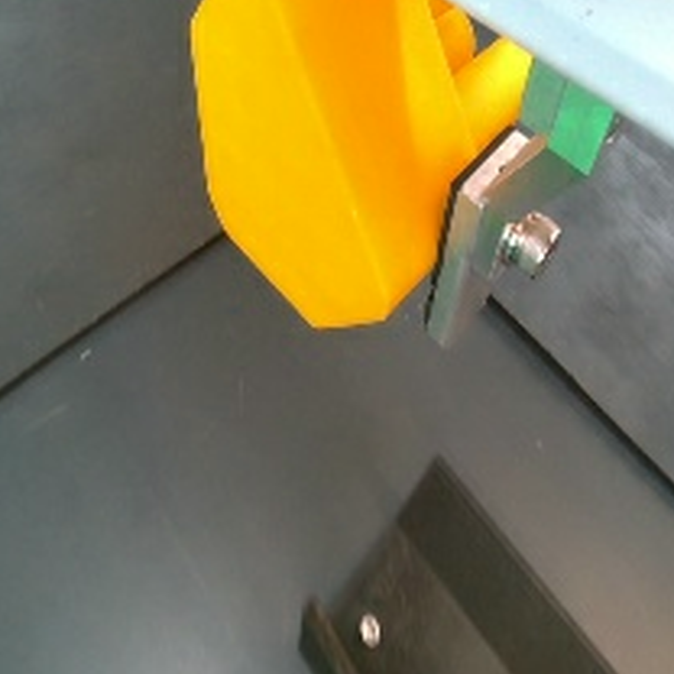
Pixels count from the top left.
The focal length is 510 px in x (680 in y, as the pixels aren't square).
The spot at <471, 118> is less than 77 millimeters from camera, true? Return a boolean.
False
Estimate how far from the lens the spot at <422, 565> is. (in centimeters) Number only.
29.4
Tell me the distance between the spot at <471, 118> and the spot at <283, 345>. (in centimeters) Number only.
22.9
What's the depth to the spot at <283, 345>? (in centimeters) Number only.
35.6
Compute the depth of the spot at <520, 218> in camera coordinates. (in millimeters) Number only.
111
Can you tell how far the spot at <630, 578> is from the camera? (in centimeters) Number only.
31.0
